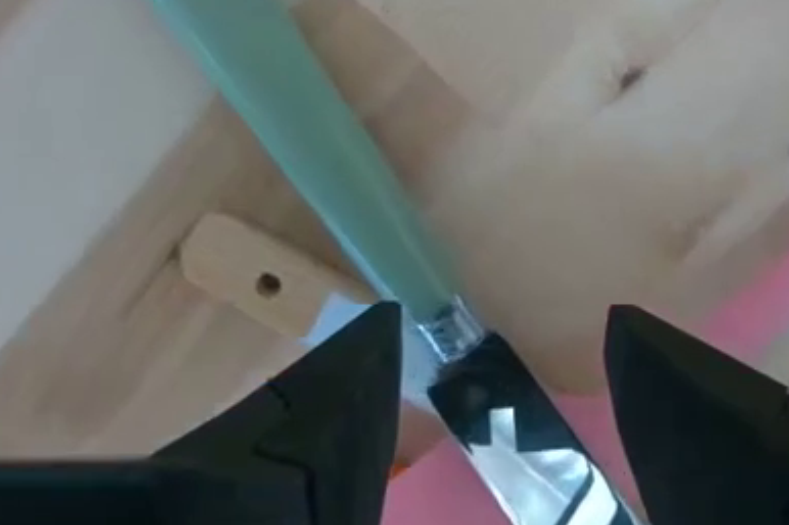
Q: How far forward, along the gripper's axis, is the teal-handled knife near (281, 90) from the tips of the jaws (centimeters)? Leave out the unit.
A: 2.0
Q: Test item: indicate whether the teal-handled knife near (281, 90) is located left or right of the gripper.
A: left
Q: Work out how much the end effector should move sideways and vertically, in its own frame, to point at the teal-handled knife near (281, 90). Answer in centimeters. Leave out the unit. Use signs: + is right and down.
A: -3.9, -3.7
